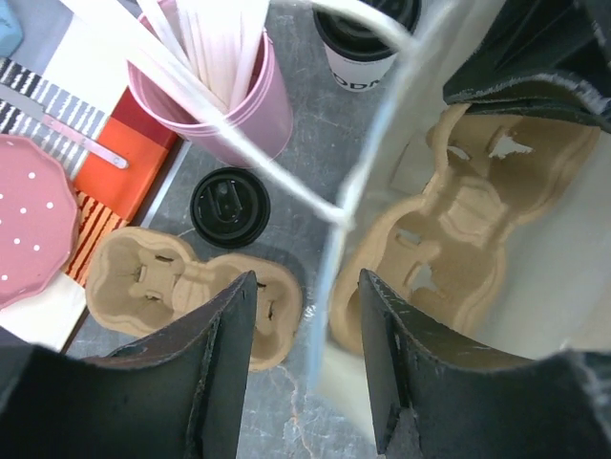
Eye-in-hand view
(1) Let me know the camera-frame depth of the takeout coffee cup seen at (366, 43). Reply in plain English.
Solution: About 29.7 centimeters from the camera.
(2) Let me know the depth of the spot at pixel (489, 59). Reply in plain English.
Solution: About 17.7 centimeters from the camera.
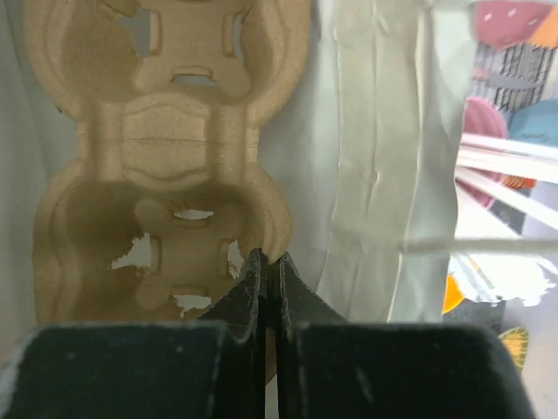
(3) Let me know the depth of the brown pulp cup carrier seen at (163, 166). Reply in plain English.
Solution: About 13.1 centimeters from the camera.
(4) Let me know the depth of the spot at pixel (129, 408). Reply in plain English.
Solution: About 2.9 centimeters from the camera.
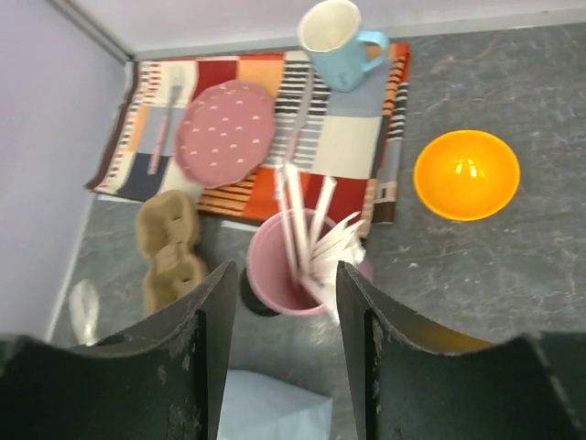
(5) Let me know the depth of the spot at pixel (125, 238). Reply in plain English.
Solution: About 64.5 centimeters from the camera.
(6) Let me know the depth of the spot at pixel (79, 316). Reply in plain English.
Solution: About 63.2 centimeters from the camera.
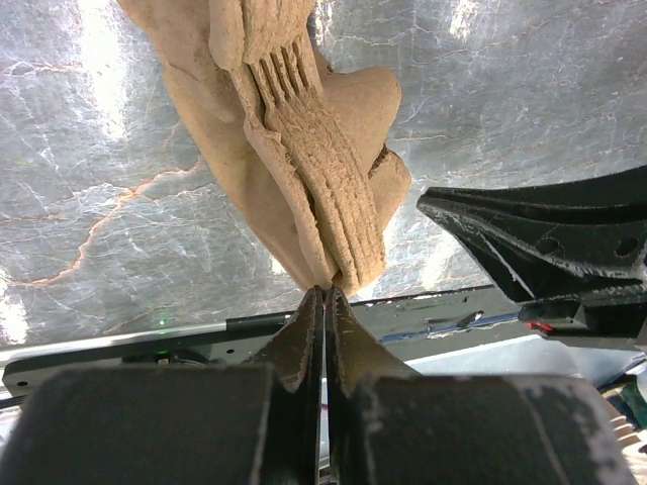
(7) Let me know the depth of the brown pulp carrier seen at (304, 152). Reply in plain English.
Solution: About 12.4 centimeters from the camera.
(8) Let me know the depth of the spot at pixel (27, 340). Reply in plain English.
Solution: About 25.7 centimeters from the camera.
